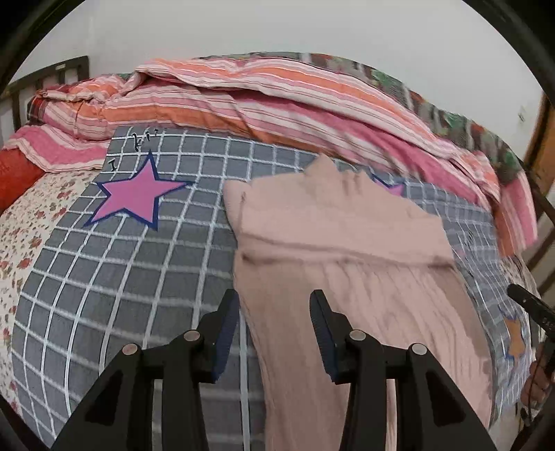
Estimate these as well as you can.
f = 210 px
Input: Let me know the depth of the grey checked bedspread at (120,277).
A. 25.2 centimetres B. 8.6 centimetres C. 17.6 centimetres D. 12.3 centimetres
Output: C
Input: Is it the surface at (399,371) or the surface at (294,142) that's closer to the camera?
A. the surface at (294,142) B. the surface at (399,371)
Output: B
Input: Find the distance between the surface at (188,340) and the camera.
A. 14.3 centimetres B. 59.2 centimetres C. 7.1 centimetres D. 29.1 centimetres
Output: C
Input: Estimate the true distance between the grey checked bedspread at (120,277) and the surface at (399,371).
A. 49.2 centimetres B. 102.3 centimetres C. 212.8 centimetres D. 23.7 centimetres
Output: D
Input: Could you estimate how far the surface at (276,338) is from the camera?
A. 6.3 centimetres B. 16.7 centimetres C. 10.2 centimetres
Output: B
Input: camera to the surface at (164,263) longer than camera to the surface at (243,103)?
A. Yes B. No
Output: B
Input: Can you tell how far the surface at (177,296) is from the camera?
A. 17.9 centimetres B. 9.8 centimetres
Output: A
